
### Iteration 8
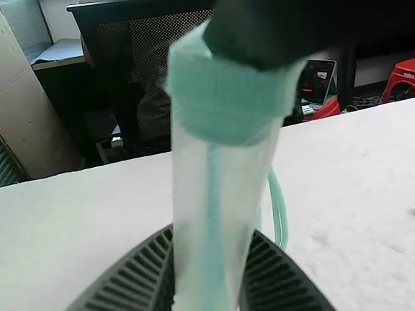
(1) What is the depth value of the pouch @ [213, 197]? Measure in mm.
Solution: 96 mm

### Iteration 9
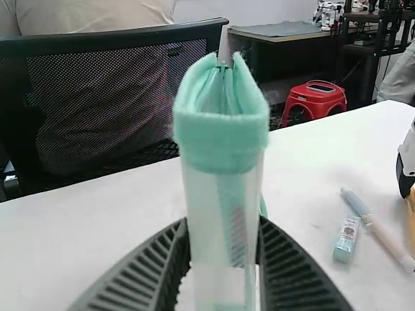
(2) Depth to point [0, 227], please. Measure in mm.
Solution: 428 mm
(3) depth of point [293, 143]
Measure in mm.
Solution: 574 mm
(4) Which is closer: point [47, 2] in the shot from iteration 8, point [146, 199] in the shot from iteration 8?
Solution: Point [146, 199] in the shot from iteration 8

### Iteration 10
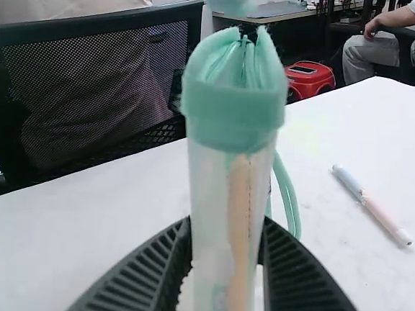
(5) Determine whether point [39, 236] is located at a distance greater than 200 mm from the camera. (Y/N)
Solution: Y
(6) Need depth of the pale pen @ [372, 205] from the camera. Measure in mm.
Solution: 351 mm
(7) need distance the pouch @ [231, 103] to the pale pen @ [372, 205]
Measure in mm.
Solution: 318 mm
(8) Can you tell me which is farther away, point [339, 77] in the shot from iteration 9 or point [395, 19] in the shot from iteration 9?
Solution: Point [339, 77] in the shot from iteration 9
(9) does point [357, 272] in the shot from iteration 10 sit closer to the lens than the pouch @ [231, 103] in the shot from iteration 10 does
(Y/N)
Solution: N
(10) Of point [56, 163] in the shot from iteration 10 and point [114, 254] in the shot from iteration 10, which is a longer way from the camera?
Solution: Point [56, 163] in the shot from iteration 10
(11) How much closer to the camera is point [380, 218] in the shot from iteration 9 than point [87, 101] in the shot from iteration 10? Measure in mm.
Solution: 347 mm
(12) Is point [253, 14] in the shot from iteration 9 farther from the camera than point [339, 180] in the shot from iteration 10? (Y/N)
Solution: Y
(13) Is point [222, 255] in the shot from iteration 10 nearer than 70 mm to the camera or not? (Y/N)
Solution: N
